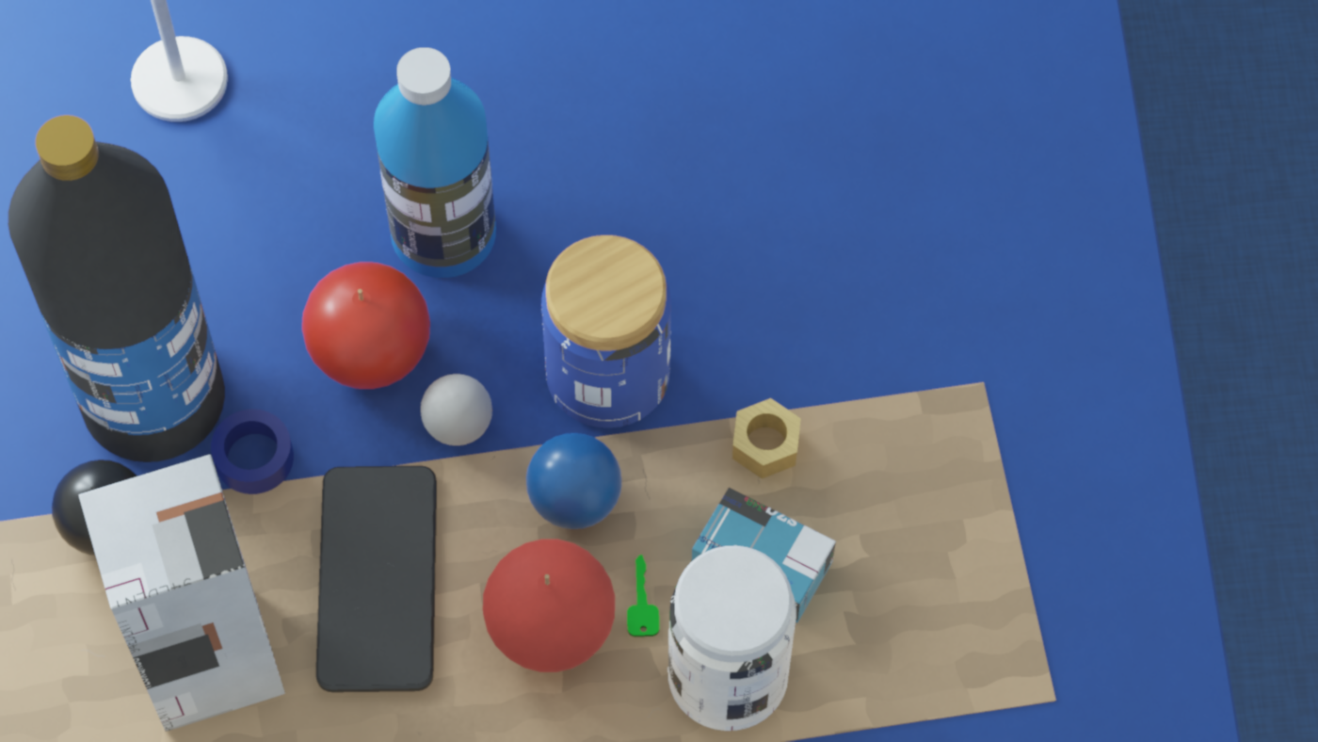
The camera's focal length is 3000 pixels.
more remote of point (x=212, y=74) and the box near (x=182, y=592):
point (x=212, y=74)
farther from viewpoint point (x=220, y=38) vs point (x=189, y=524):
point (x=220, y=38)
the box near (x=182, y=592) to the ball near (x=573, y=481) dist:
0.9 feet
